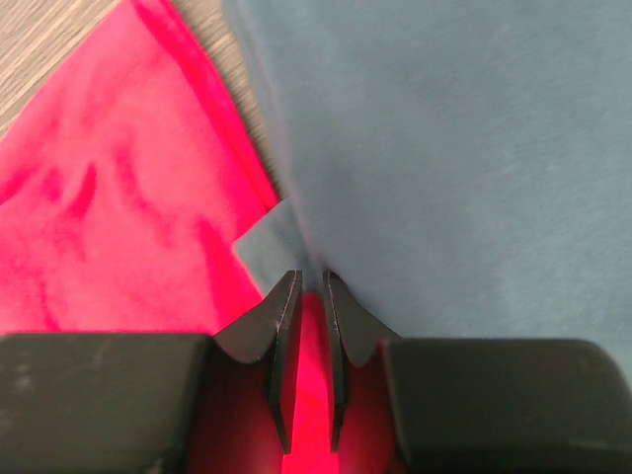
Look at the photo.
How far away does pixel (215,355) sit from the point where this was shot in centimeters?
4.0 cm
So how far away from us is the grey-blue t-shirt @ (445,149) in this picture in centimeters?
11.9 cm
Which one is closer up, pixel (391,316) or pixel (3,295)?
pixel (391,316)
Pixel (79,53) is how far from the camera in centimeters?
16.6 cm
